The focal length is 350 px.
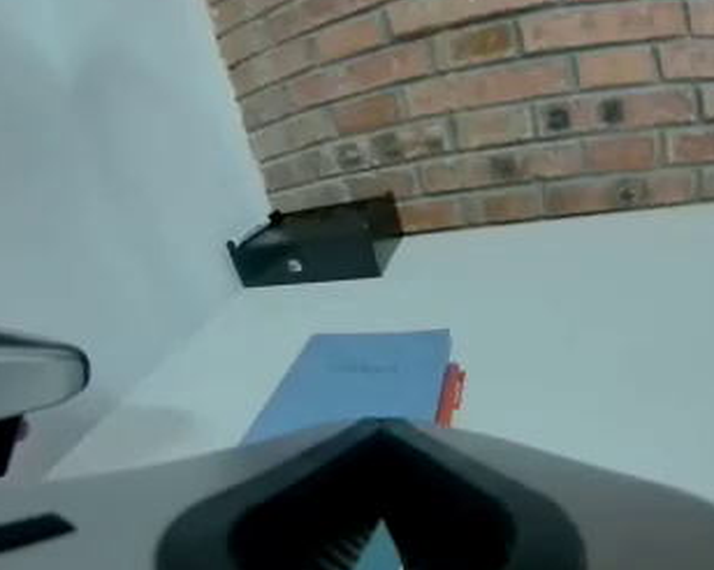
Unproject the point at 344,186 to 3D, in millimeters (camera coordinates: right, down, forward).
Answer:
(-23, -166, 575)

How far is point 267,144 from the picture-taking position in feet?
1.924

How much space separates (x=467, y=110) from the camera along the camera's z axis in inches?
17.57

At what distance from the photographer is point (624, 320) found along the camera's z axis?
0.846 ft

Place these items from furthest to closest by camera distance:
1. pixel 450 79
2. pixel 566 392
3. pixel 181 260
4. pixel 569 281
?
1. pixel 181 260
2. pixel 450 79
3. pixel 569 281
4. pixel 566 392

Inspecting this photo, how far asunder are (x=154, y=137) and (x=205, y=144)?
0.300ft

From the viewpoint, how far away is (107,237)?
403 mm

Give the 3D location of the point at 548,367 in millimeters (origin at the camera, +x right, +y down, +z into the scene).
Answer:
(149, 68, 251)

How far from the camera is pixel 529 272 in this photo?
372 millimetres

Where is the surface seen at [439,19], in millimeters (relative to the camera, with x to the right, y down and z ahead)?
(108, -365, 395)

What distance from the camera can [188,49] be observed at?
47.7 centimetres

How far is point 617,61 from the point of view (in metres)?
0.335

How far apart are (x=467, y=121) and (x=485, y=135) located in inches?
1.33

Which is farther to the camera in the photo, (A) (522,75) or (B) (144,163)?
(B) (144,163)

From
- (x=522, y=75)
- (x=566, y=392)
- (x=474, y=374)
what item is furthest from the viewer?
(x=522, y=75)

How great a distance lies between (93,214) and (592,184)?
680mm

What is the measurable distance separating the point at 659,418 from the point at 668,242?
0.886 ft

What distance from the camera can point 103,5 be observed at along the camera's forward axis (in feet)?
1.132

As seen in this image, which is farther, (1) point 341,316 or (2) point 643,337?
(1) point 341,316

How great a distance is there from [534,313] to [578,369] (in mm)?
83

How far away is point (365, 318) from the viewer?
1.288ft

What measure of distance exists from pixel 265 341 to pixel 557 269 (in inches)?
13.69

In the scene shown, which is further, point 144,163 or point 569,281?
point 144,163
